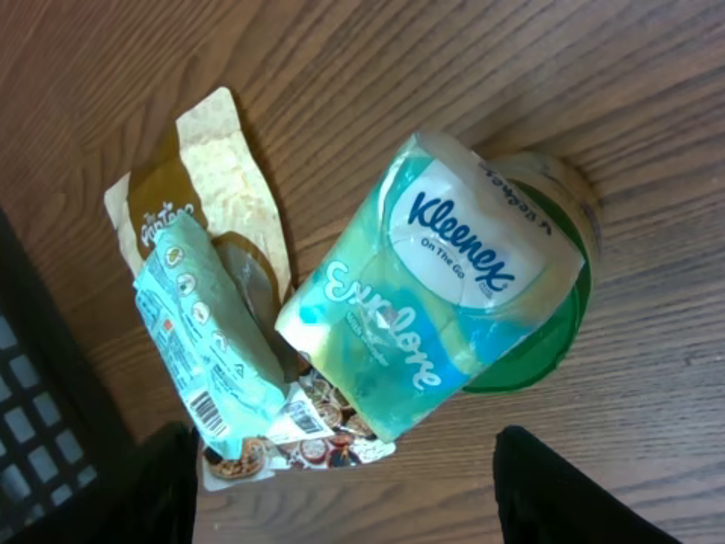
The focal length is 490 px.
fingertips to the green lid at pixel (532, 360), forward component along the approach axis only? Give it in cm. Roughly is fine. 5 cm.
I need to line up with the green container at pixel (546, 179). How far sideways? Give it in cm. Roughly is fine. 6 cm to the right.
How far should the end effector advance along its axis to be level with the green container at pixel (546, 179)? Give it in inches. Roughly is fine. 3 in.
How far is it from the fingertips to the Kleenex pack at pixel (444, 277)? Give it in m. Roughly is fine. 0.04 m.
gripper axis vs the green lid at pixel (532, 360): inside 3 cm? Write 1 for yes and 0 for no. 0
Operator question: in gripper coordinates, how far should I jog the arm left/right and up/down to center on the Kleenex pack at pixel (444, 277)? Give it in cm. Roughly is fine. 2 cm to the right / 2 cm up.
